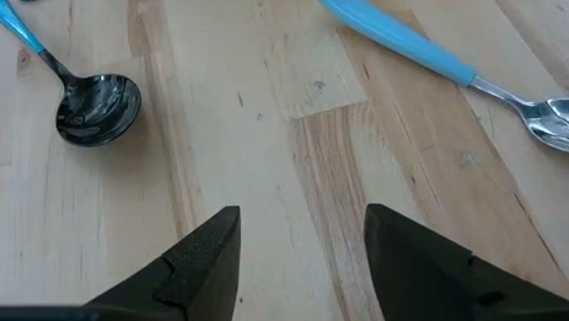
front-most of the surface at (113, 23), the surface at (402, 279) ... the surface at (402, 279)
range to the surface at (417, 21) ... 213 millimeters
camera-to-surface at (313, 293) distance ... 156 millimeters
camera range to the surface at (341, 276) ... 158 millimeters
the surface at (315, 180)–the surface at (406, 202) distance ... 39 millimeters
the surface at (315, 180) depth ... 176 millimeters
